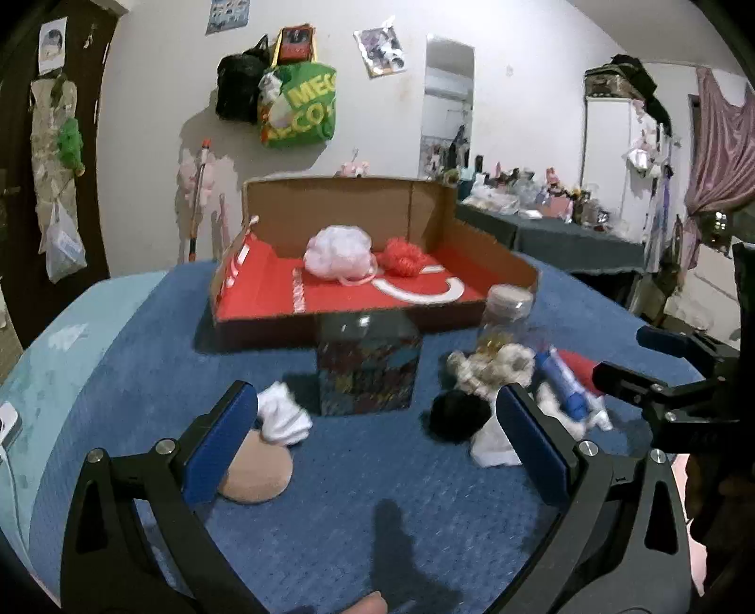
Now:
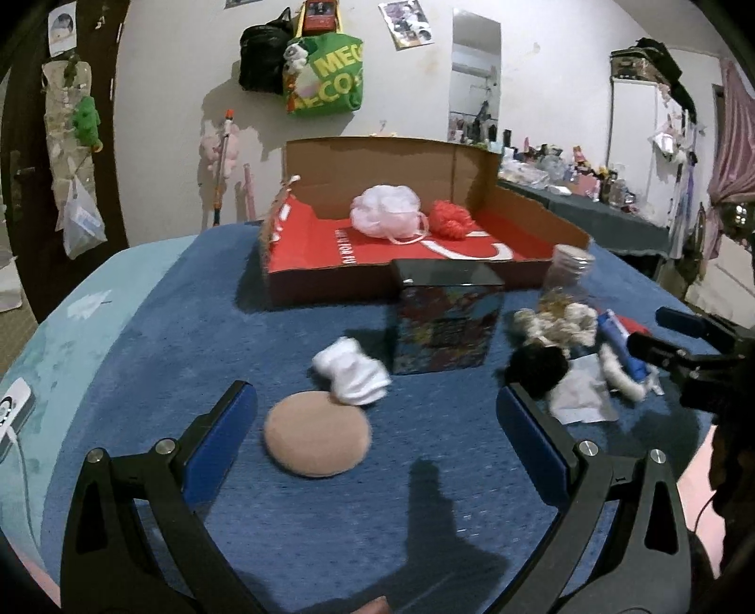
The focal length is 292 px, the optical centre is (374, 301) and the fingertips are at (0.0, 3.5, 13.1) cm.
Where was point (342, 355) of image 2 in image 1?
[273, 399]
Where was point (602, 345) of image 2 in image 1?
[540, 384]
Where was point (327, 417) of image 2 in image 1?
[256, 453]
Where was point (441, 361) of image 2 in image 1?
[366, 405]
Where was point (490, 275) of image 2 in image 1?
[408, 326]
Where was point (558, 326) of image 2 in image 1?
[490, 368]
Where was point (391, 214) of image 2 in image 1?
[341, 256]
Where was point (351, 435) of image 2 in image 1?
[275, 470]
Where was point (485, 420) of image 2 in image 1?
[404, 461]
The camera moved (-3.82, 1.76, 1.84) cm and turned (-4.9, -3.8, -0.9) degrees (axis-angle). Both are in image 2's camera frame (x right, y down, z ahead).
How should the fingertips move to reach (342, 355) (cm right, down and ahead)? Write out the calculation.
Match in image 1: (273, 399)
Lens distortion: too large to triangulate
Estimated depth ≈ 17.2 cm
Right of the camera = (x − centre x) × depth ÷ focal length = (342 − 374) × 17.2 ÷ 292 = -1.9 cm
Down from the camera = (y − centre y) × depth ÷ focal length = (355 − 301) × 17.2 ÷ 292 = 3.2 cm
From the fingertips = (right, down, depth) − fingertips = (-1.9, 3.2, 17.2) − (0.0, 3.5, 13.1) = (-1.9, -0.3, 4.1) cm
Between the fingers? no
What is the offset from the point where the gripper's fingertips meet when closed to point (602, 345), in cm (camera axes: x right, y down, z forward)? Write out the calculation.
Match in image 1: (540, 384)
Lens distortion: too large to triangulate
Estimated depth ≈ 19.1 cm
Right of the camera ≈ 19.5 cm
Down from the camera ≈ 3.8 cm
From the fingertips = (right, down, depth) − fingertips = (19.5, 3.8, 19.1) − (0.0, 3.5, 13.1) = (19.5, 0.3, 6.0) cm
Between the fingers? no
